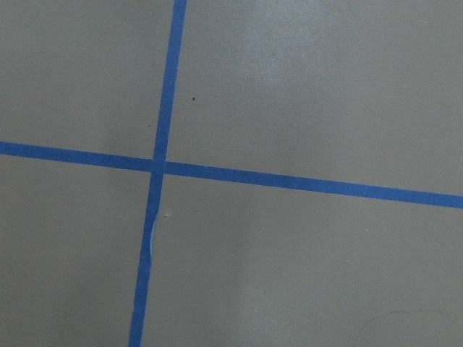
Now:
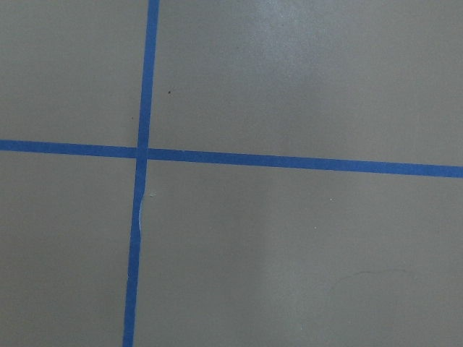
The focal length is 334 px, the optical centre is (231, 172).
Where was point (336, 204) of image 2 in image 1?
[372, 236]
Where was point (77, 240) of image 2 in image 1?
[76, 263]
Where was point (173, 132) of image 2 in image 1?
[196, 145]
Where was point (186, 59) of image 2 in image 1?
[214, 63]
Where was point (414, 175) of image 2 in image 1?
[457, 207]
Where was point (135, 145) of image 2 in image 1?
[151, 157]
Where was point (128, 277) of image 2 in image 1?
[134, 309]
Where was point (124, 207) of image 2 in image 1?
[133, 227]
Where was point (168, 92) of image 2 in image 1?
[192, 98]
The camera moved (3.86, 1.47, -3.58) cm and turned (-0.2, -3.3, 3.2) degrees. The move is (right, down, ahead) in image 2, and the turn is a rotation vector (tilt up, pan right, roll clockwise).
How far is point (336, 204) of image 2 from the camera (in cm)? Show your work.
In image 1: (372, 236)
Lens distortion: small
With the camera's turn undone = (372, 236) rotated by (0.2, 3.3, -3.2) degrees = (399, 228)
Shift in x = 399 − 336 = 63 px
Pixels from centre = 399 − 231 = 168 px
Depth = (focal length × move right − pixels from centre × move ahead) / shift = (334 × 3.86 − 168 × (-3.58)) / 63 = (1289.24 − (-601.44)) / 63 = 1890.68 / 63 = 30.0 cm
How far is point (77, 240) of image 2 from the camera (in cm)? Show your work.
In image 1: (76, 263)
Lens distortion: small
With the camera's turn undone = (76, 263) rotated by (0.2, 3.3, -3.2) degrees = (104, 267)
Shift in x = 104 − 77 = 27 px
Pixels from centre = 104 − 231 = -127 px
Depth = (focal length × move right − pixels from centre × move ahead) / shift = (334 × 3.86 − (-127) × (-3.58)) / 27 = (1289.24 − 454.66) / 27 = 834.58 / 27 = 30.9 cm
